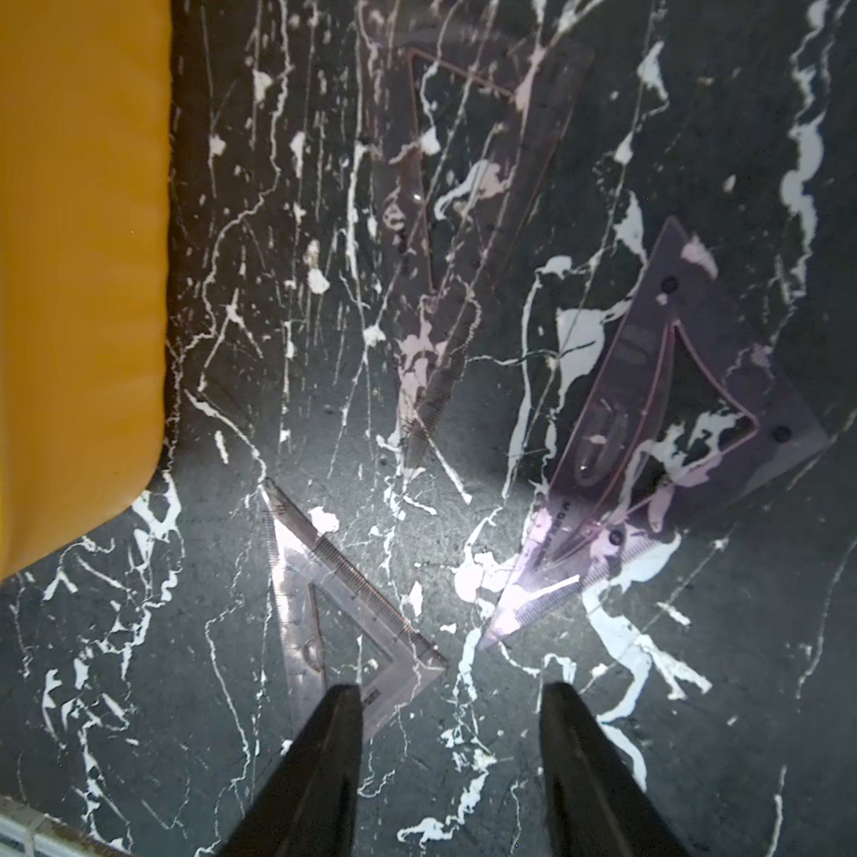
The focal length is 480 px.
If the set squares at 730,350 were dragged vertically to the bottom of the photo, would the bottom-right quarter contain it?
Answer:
yes
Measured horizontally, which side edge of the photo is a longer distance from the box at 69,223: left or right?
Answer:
right
